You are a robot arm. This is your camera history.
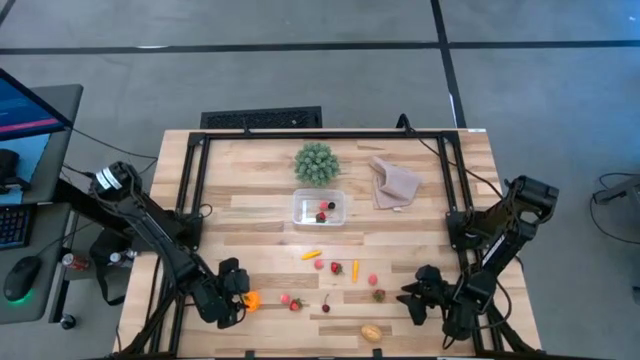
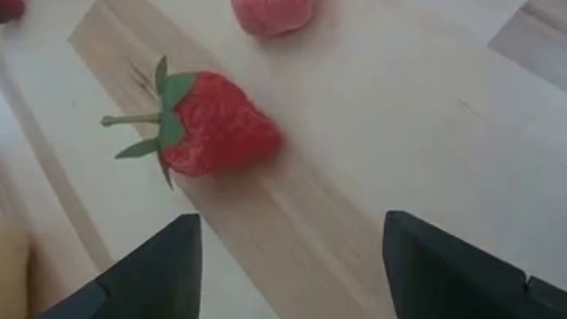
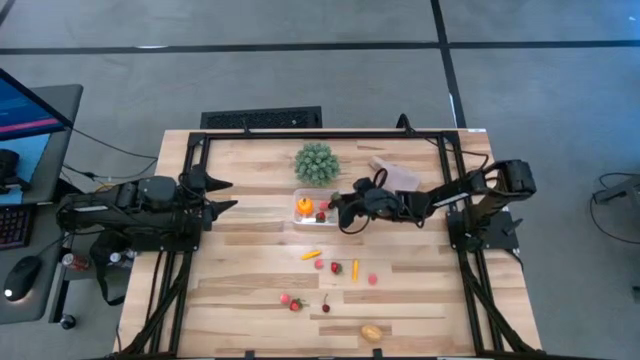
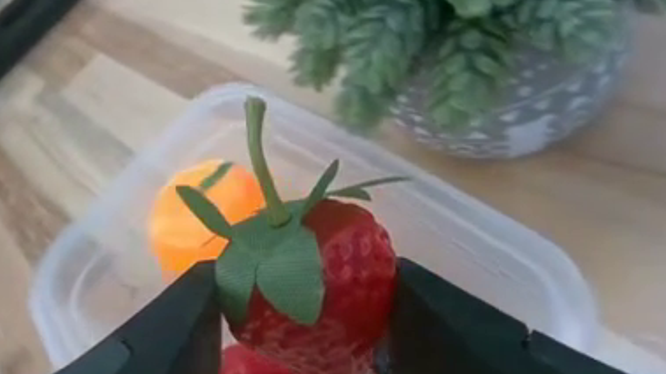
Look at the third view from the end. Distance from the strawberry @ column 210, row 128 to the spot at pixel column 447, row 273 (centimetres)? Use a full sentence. The distance from the spot at pixel column 447, row 273 to the strawberry @ column 210, row 128 is 7.9cm.
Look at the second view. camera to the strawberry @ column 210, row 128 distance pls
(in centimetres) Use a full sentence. The depth of the strawberry @ column 210, row 128 is 14.1cm.
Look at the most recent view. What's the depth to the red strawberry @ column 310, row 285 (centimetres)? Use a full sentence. The red strawberry @ column 310, row 285 sits 8.9cm from the camera.
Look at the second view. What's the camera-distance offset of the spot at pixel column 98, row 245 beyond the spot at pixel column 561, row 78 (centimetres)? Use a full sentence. The camera's distance to the spot at pixel column 98, row 245 is greater than its distance to the spot at pixel column 561, row 78 by 5.6cm.
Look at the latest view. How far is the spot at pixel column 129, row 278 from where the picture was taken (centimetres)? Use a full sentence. The range from the camera to the spot at pixel column 129, row 278 is 26.8cm.
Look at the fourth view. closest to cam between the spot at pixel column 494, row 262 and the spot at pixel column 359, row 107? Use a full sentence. Of the spot at pixel column 494, row 262 and the spot at pixel column 359, row 107, the camera is closer to the spot at pixel column 359, row 107.
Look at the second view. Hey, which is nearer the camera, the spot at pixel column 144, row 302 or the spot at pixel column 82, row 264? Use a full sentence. Of the spot at pixel column 144, row 302 and the spot at pixel column 82, row 264, the camera is closer to the spot at pixel column 144, row 302.
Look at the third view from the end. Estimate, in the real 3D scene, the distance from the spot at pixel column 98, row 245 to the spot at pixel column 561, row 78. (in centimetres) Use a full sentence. The real-world distance between the spot at pixel column 98, row 245 and the spot at pixel column 561, row 78 is approximately 15.2cm.
